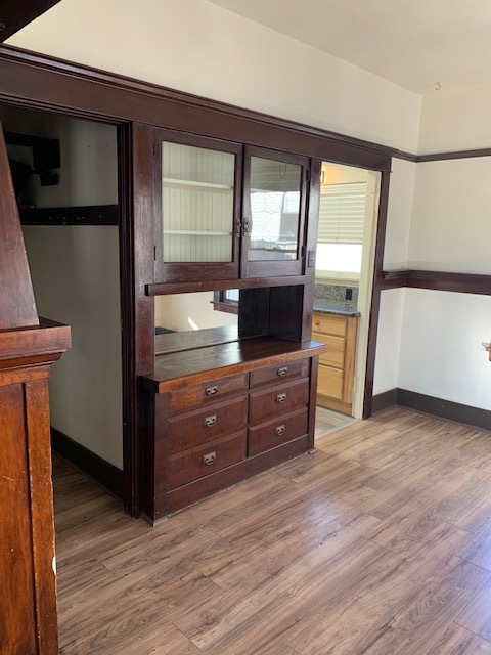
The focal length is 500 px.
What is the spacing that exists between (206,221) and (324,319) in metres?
1.86

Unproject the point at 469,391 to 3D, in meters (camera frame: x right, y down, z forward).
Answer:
(1.81, 0.52, 4.08)

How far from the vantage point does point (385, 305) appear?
4184 millimetres

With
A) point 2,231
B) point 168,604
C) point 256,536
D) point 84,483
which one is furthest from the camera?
point 84,483

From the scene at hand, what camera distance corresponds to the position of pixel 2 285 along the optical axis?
1.03 metres

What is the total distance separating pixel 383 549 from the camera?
246cm

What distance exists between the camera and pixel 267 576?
2227 millimetres

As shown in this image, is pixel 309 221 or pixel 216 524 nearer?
pixel 216 524

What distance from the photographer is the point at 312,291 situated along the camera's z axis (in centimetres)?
346

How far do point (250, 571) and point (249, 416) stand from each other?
0.93m

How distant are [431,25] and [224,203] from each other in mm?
1462

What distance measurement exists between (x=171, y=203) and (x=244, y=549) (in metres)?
1.75

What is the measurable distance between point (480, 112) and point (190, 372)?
2996 millimetres

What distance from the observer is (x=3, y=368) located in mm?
1023

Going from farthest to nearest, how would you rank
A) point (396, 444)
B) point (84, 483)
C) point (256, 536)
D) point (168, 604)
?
point (396, 444) → point (84, 483) → point (256, 536) → point (168, 604)

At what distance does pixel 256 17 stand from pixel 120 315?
1.74 metres

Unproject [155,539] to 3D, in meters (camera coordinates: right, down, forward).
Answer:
(-0.44, 1.04, 2.46)

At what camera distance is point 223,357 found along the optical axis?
117 inches

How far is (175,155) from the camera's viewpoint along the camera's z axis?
8.38ft

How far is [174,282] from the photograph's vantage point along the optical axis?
2.59 meters

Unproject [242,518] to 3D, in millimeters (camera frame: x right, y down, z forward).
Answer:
(-14, 1007, 2662)

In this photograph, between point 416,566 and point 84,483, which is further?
point 84,483

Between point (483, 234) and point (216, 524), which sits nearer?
point (216, 524)
